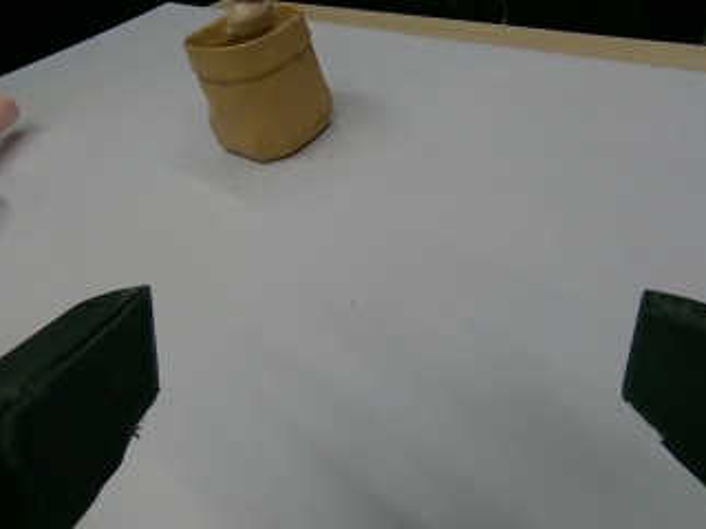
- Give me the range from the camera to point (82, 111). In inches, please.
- It's 16.8 inches away.
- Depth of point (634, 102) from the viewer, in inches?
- 12.3 inches from the camera.
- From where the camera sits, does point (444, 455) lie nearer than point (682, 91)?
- yep
